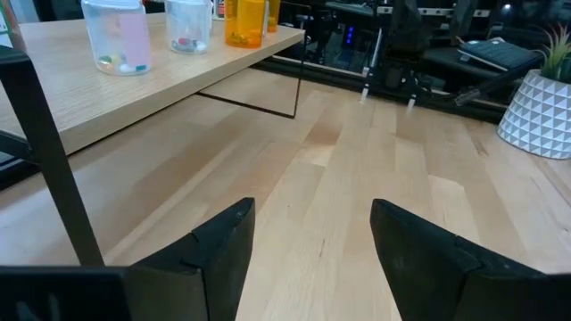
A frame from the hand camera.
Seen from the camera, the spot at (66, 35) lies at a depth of 25.1 cm.
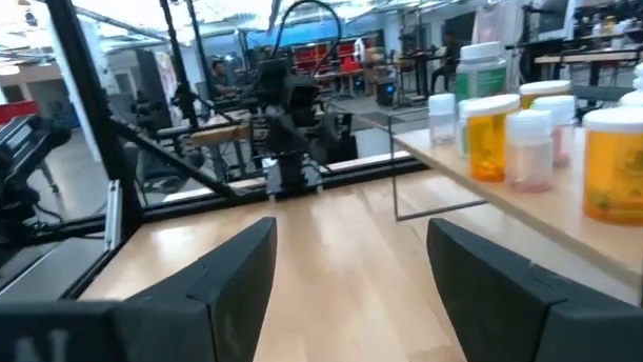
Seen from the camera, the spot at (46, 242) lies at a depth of 73.1 cm.
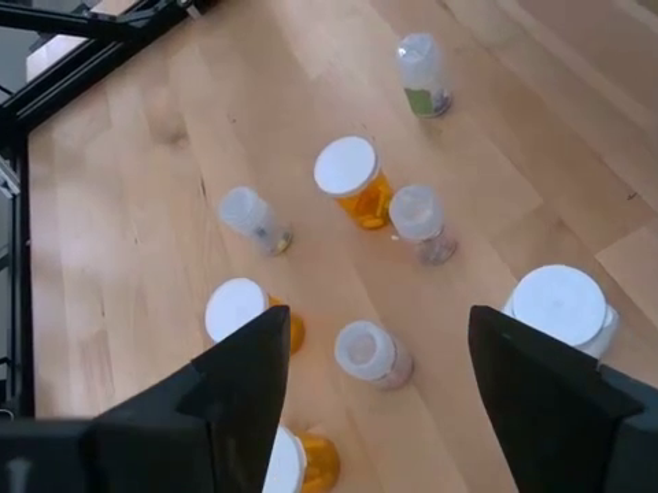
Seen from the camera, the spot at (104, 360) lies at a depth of 40.6 cm.
